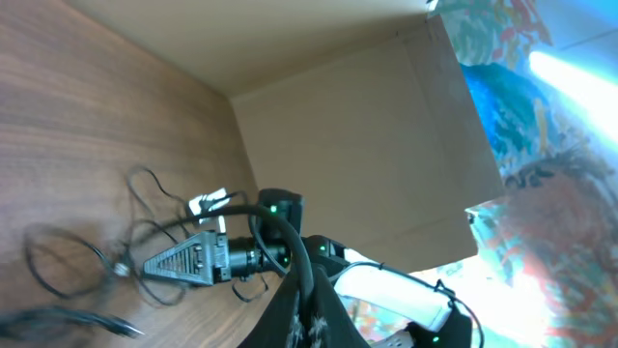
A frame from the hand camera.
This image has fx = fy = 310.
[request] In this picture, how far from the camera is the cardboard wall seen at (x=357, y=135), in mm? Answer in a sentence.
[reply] The cardboard wall seen at (x=357, y=135) is at a depth of 1050 mm.
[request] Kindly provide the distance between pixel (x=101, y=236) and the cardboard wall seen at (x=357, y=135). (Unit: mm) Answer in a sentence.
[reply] The real-world distance between pixel (x=101, y=236) and the cardboard wall seen at (x=357, y=135) is approximately 799 mm.
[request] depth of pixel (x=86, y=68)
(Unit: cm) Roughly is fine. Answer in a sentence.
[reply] The camera sees pixel (x=86, y=68) at a depth of 49 cm.
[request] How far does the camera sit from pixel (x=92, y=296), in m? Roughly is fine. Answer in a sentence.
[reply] The camera is separated from pixel (x=92, y=296) by 0.38 m.
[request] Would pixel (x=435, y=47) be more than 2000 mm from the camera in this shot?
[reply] nope
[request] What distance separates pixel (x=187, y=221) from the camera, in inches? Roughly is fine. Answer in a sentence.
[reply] The distance from the camera to pixel (x=187, y=221) is 24 in.
